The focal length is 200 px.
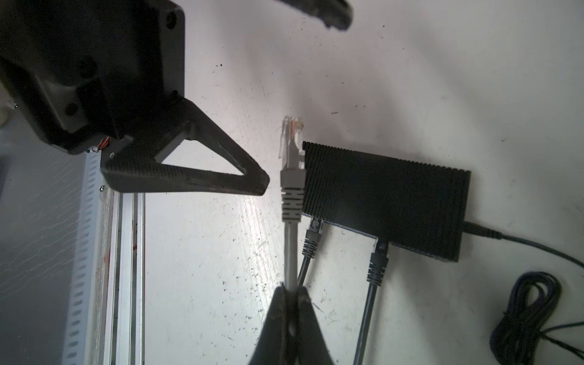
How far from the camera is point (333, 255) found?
0.195 metres

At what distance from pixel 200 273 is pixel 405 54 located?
0.328m

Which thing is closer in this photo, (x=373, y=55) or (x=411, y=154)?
(x=411, y=154)

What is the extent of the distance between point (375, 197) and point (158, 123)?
16.4cm

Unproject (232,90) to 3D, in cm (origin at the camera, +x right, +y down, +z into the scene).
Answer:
(-8.5, -12.2, 30.1)

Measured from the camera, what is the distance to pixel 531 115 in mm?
176

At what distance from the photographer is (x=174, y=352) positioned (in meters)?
0.218

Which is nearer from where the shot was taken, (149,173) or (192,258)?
(149,173)

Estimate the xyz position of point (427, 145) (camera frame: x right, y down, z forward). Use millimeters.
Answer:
(130, -30, 195)

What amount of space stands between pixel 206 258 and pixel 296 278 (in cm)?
18.6

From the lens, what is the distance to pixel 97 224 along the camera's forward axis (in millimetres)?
311

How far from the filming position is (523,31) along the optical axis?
19.7 centimetres

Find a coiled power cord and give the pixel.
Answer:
(530,315)

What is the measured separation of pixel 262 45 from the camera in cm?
30.9

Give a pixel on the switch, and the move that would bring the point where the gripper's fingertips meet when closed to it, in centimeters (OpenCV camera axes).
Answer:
(385, 196), offset (8.0, -3.7, 7.6)

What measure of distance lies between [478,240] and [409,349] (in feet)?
0.319

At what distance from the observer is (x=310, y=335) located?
0.066m

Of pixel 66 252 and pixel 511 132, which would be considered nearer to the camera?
pixel 511 132

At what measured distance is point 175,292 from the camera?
238 millimetres
